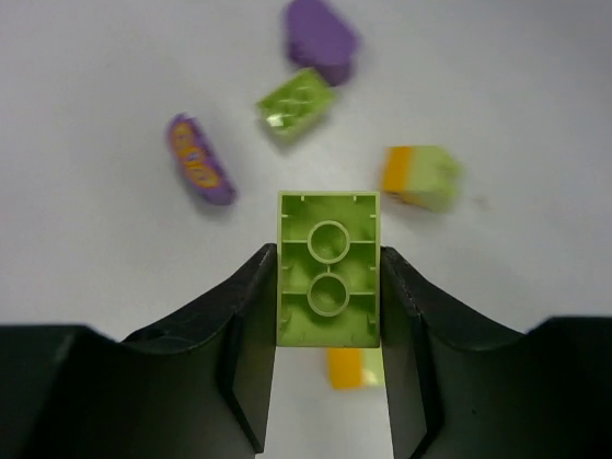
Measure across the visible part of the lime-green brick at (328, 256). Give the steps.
Actual size ≈ 4.7 cm
Opposite edges: (328, 192), (328, 346)
Size in pixels = 346 - 192 = 154 px
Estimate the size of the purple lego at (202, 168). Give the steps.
Actual size ≈ 6.1 cm
Opposite edges: (174, 118), (221, 203)
Size in pixels = √((221 - 174)² + (203 - 118)²) = 97 px
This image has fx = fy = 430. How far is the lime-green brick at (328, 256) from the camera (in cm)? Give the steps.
Depth = focal length × actual size / size in pixels = 430 × 4.7 / 154 = 13.1 cm
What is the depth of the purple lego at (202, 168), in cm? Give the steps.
Depth = focal length × actual size / size in pixels = 430 × 6.1 / 97 = 27.0 cm
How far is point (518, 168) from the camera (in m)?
0.308
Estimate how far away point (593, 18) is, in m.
0.342
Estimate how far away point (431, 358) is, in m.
0.063
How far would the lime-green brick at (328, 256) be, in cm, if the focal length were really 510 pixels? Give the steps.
Depth = focal length × actual size / size in pixels = 510 × 4.7 / 154 = 15.6 cm
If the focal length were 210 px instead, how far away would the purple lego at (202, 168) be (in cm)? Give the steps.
Depth = focal length × actual size / size in pixels = 210 × 6.1 / 97 = 13.2 cm
